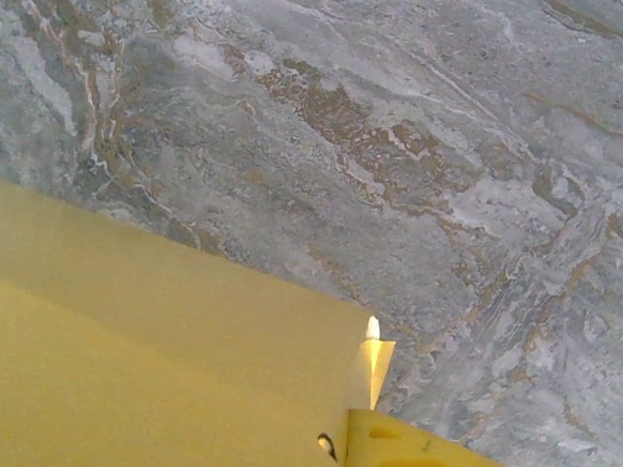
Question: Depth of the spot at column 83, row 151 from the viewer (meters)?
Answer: 0.254 m.

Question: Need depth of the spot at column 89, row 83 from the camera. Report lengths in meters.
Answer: 0.264 m.

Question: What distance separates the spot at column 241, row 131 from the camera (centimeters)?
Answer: 25.1 cm.

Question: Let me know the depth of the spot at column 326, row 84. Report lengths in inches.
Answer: 10.1 in.

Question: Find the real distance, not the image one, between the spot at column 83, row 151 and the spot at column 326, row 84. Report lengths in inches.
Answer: 5.1 in.

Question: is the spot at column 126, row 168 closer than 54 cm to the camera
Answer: Yes.

